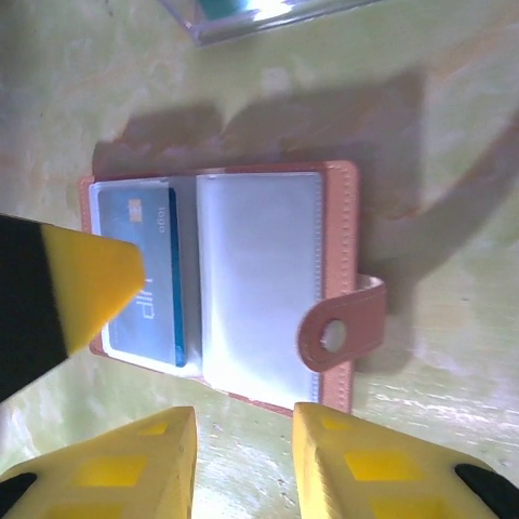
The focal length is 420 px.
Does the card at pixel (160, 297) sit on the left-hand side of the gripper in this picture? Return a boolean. true
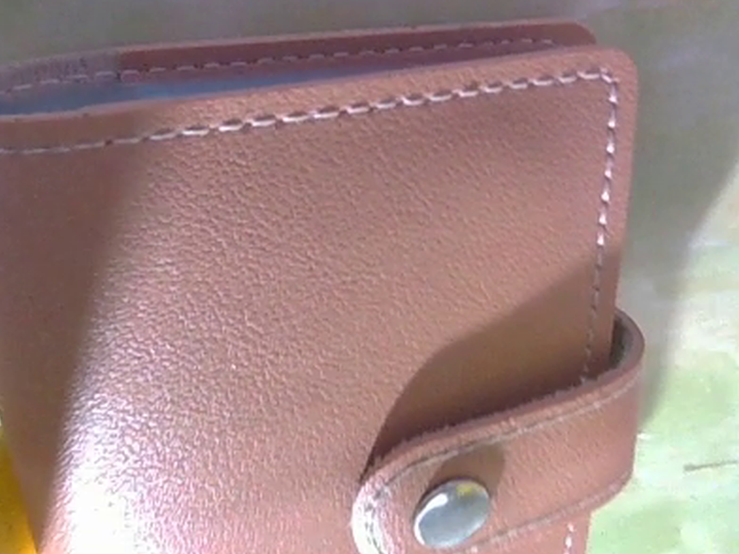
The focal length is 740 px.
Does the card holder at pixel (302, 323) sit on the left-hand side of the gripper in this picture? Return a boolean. true
